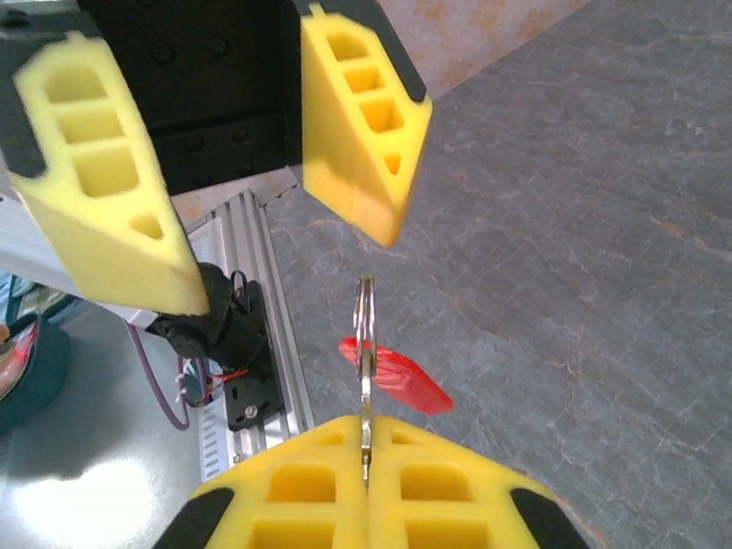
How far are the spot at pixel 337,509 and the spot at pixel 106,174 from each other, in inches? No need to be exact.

roughly 3 in

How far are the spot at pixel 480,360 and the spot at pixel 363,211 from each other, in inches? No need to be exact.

roughly 13 in

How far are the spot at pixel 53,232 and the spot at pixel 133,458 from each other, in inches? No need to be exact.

roughly 22 in

